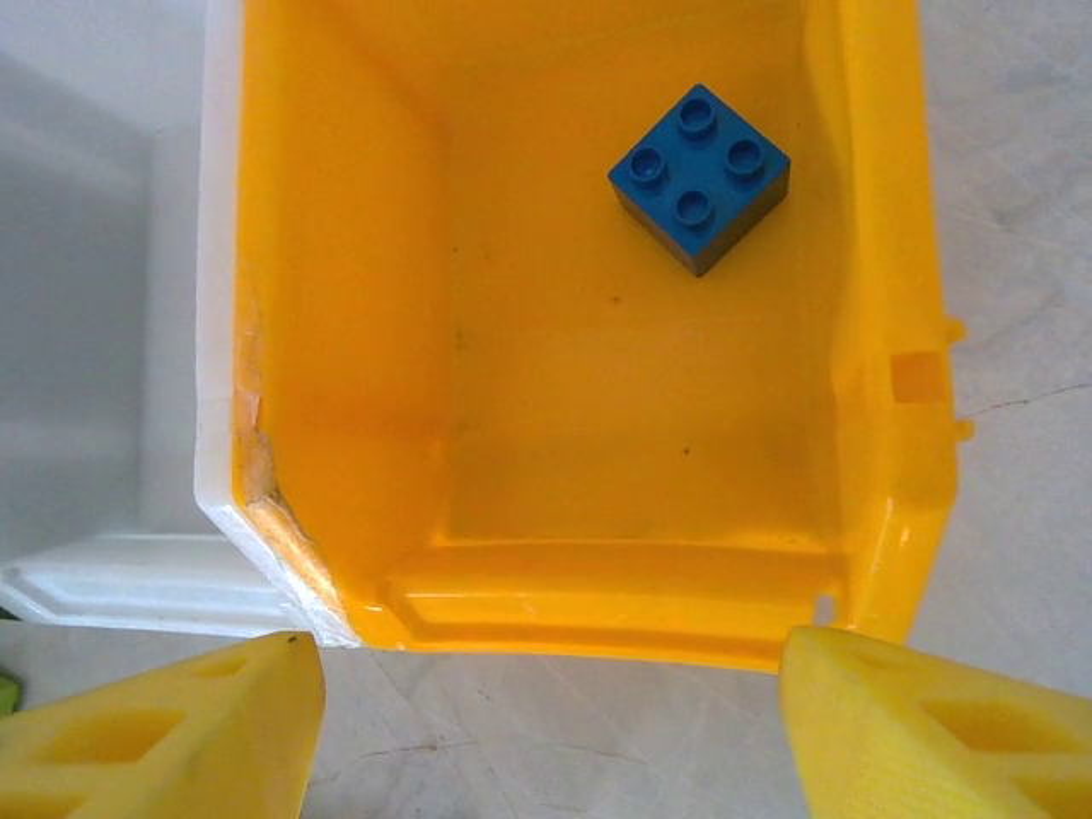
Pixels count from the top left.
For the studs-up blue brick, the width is 32 mm.
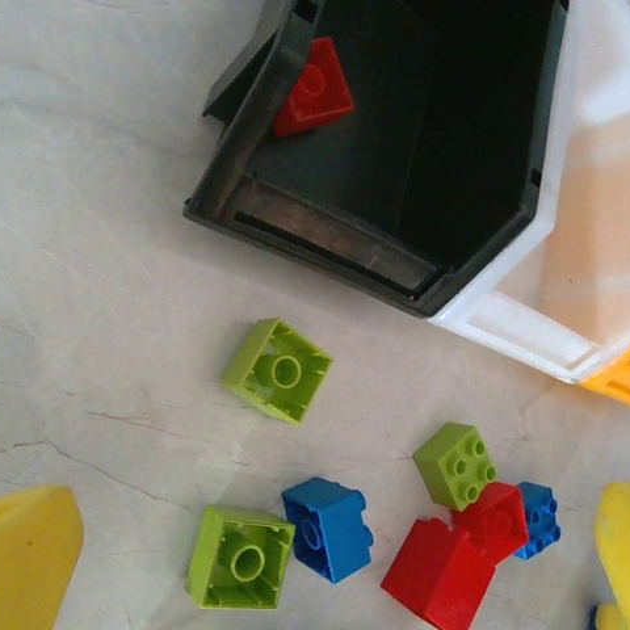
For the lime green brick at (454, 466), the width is 35 mm.
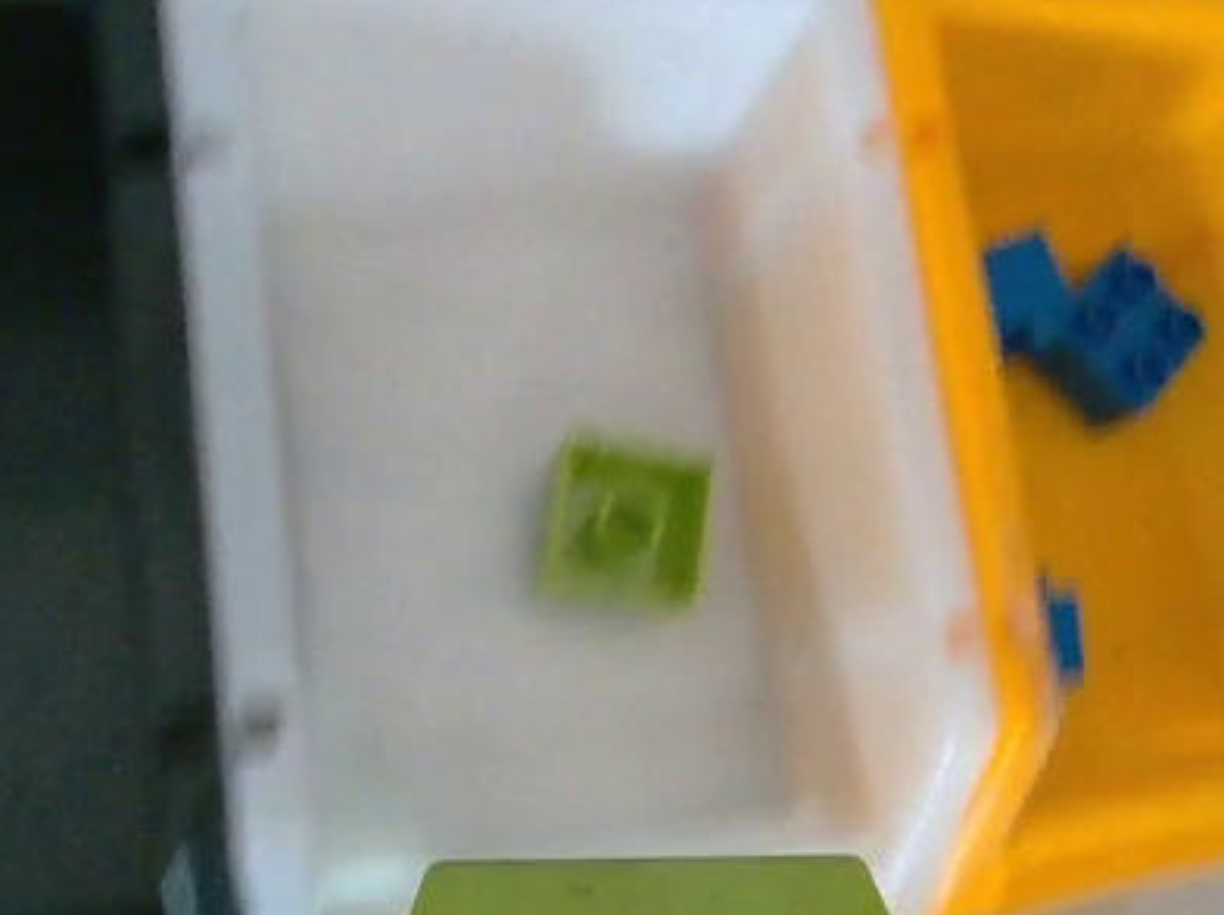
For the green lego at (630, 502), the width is 31 mm.
